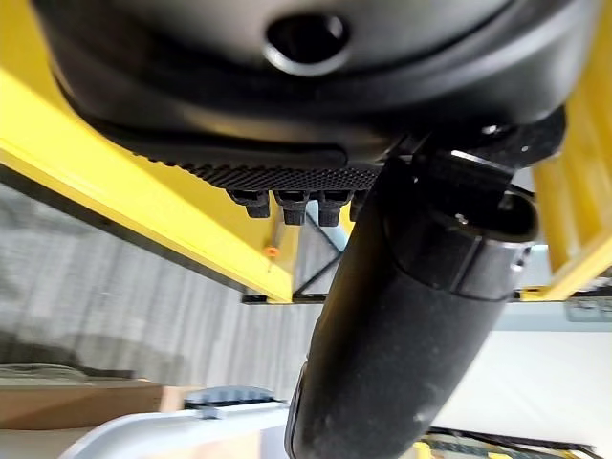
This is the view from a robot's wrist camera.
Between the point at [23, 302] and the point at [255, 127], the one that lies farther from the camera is the point at [23, 302].
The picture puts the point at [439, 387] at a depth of 6.7 cm.
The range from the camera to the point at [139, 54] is 4.9 cm.
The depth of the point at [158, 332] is 68.0 cm.
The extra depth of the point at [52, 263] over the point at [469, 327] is 44.3 cm.
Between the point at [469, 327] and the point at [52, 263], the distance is 66.4 cm.
